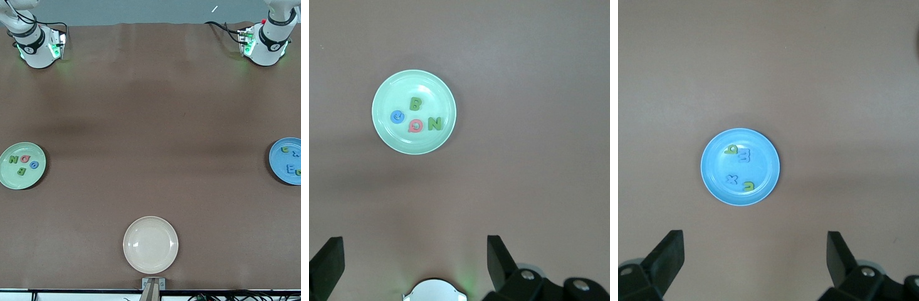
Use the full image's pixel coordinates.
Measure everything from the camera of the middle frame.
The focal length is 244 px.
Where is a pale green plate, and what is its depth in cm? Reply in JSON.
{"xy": [386, 135], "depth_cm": 59.1}
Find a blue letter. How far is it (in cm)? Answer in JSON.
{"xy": [397, 116], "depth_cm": 58.9}
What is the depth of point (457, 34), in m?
0.550
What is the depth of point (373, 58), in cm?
56.7
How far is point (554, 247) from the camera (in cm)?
67.2
